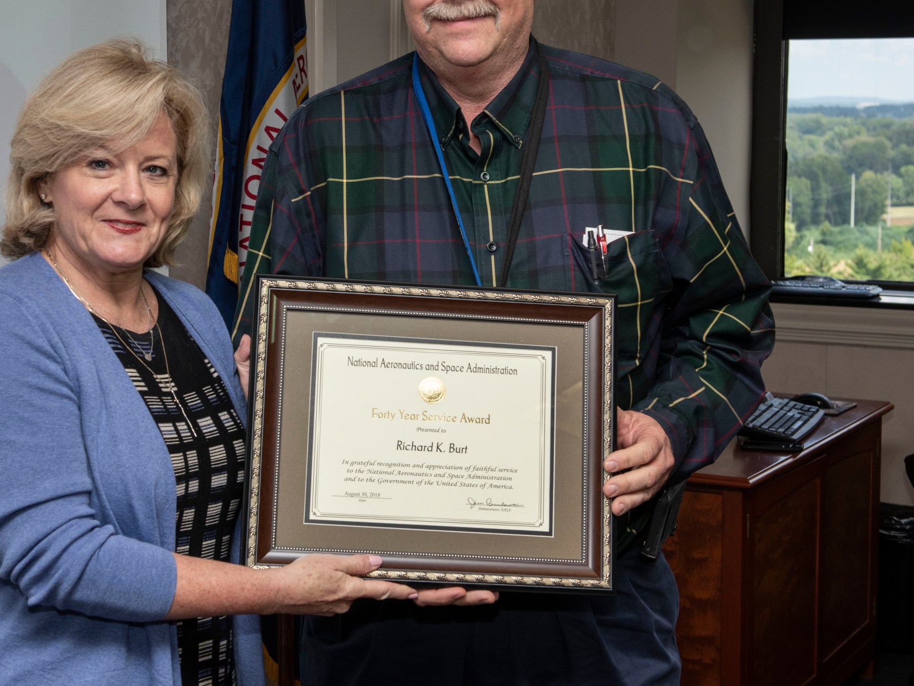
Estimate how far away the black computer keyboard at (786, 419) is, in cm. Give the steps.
Endpoints: (744, 422), (820, 422)
Real size ≈ 21.2 cm
Size in the image = 820 − 744 = 76 px
Focal length ≈ 1050 px
Distance = focal length × real size / size in the image = 1050 × 21.2 / 76 = 292.9 cm
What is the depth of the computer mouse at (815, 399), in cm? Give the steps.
Endpoints: (795, 395), (834, 405)
Real size ≈ 12.9 cm
Size in the image = √((834 − 795)² + (405 − 395)²) = 40 px
Distance = focal length × real size / size in the image = 1050 × 12.9 / 40 = 338.6 cm
